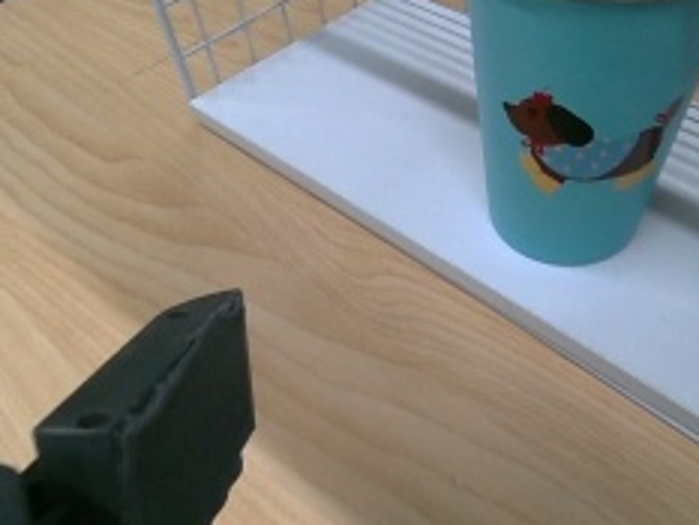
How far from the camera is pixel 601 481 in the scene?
202mm

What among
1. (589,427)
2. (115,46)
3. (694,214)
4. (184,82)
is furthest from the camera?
(115,46)

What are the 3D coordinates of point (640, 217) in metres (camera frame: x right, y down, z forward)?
(0.113, -0.018, 0.242)

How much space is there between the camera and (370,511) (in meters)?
0.21

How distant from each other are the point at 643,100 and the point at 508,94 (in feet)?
0.13

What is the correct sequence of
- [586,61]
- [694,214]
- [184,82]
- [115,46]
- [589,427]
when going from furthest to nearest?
[115,46] > [184,82] > [694,214] > [589,427] > [586,61]

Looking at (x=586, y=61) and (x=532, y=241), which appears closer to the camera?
(x=586, y=61)

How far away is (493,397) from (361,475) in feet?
0.17

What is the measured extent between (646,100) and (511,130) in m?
0.04

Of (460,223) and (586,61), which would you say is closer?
(586,61)

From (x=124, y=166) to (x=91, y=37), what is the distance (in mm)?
139

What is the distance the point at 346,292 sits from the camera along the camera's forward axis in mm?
269

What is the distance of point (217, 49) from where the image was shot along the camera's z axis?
409 millimetres

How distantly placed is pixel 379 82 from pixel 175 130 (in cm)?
11.0

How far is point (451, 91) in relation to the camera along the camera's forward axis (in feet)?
1.13

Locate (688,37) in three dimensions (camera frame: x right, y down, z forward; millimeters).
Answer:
(92, -61, 167)

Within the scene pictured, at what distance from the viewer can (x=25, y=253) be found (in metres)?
0.31

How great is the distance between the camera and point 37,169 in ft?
1.15

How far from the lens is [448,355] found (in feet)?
0.79

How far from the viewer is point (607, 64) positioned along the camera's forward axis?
0.17 meters

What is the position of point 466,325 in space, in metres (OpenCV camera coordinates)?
(0.046, 0.025, 0.250)

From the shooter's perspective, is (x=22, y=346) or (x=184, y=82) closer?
(x=22, y=346)

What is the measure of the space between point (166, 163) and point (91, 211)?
1.68 inches
